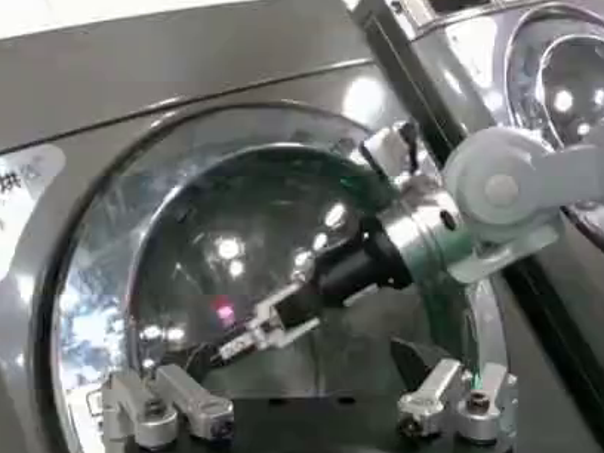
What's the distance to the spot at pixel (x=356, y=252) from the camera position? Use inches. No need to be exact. 16 in
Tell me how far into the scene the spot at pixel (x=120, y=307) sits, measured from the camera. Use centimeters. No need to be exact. 48 cm
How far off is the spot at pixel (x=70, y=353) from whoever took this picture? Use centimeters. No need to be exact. 45 cm
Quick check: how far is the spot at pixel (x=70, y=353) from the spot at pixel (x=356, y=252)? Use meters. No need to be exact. 0.28 m
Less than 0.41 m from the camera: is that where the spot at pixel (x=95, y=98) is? no
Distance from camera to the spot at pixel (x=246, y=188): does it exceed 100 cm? no
